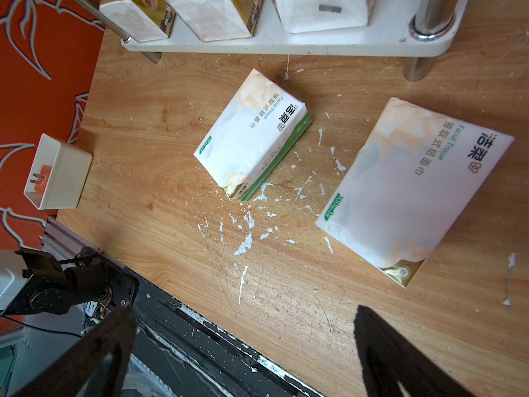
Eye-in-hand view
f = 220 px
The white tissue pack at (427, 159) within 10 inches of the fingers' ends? Yes.
